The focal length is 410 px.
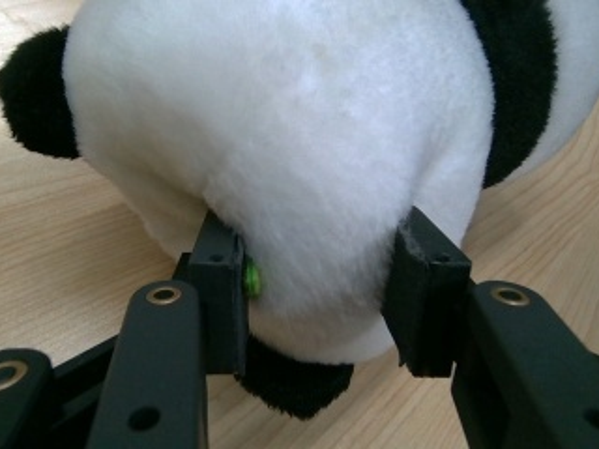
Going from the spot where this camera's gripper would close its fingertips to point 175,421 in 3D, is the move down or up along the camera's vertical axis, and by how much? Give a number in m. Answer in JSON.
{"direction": "down", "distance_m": 0.020}

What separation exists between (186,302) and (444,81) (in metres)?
0.078

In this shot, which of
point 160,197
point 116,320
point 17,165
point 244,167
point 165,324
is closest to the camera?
point 165,324

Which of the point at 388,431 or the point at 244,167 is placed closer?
the point at 244,167

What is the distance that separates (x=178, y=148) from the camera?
0.279 ft

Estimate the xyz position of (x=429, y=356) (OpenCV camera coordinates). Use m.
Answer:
(0.024, 0.025, 0.078)

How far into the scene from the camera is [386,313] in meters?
0.089

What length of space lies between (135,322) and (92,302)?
97mm

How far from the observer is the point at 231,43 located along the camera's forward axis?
0.277 feet

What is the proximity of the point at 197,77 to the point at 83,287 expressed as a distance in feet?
0.320

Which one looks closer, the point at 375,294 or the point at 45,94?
the point at 375,294

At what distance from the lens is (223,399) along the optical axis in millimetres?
138

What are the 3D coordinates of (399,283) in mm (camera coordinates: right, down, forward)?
(19, 12, 81)

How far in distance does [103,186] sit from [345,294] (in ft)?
0.423

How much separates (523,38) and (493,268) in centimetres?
14.1

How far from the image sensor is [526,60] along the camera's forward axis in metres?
0.108

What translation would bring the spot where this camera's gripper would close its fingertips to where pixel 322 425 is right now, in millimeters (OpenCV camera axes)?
(7, 70, 33)

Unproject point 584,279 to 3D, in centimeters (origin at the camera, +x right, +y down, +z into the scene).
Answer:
(16.0, 3.1, 23.9)

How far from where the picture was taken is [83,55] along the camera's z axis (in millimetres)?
94

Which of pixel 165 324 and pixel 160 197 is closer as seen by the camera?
pixel 165 324

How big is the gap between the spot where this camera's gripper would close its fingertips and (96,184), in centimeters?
10.7

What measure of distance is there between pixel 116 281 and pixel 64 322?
23 millimetres

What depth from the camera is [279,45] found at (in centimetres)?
8.5

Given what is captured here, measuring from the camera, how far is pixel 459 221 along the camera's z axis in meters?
0.102

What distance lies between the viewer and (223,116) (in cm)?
7.9

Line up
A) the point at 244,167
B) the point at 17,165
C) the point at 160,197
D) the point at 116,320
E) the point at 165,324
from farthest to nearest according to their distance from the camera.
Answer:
the point at 17,165
the point at 116,320
the point at 160,197
the point at 244,167
the point at 165,324

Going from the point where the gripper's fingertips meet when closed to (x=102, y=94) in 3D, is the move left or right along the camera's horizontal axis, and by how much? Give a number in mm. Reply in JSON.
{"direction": "left", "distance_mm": 49}
